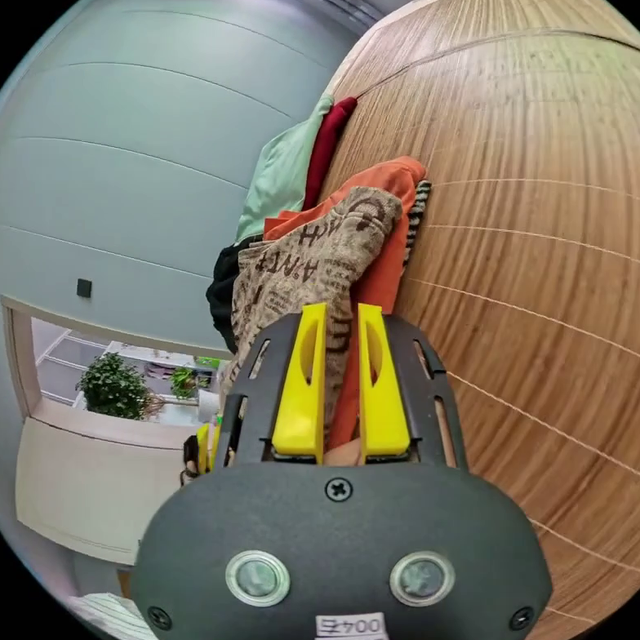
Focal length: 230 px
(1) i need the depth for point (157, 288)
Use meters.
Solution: 1.148
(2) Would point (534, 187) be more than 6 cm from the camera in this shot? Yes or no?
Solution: yes
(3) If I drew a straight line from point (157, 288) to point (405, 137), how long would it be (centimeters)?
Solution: 139.1
